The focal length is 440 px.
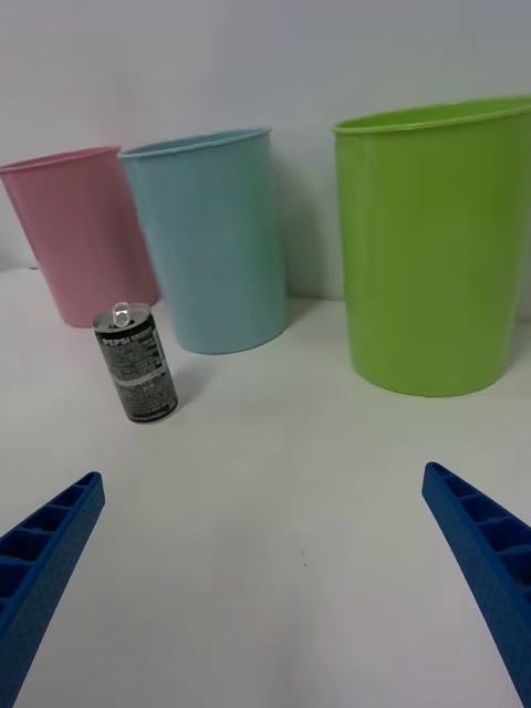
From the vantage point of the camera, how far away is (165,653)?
235 mm

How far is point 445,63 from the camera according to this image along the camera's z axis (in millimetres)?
397

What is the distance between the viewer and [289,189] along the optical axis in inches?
21.34

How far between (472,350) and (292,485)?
0.19m

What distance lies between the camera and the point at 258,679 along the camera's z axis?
21.8cm

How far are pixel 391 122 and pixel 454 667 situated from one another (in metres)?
0.42

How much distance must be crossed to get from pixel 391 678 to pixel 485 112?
42.0 cm

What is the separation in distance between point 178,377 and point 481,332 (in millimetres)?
302

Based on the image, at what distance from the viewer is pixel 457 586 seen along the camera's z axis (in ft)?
0.80

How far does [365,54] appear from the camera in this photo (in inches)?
16.71

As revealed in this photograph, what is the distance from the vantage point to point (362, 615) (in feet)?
0.78

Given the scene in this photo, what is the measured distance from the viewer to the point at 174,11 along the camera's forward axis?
1.630ft

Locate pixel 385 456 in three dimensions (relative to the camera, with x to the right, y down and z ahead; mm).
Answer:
(96, 76, 336)

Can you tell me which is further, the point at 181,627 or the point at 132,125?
the point at 132,125

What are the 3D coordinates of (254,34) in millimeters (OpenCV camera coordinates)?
(-6, -351, 467)

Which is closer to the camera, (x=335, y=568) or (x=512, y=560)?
(x=512, y=560)

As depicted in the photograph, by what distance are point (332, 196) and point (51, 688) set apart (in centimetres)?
50.9

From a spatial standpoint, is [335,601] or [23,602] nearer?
[23,602]

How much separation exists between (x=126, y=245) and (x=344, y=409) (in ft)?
1.29

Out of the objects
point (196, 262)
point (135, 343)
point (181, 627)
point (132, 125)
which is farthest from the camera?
point (132, 125)

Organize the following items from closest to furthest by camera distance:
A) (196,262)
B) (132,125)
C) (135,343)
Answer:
(135,343)
(196,262)
(132,125)

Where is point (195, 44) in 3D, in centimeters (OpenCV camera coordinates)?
(-7.7, -36.8, 50.5)

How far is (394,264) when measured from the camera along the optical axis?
13.26 inches
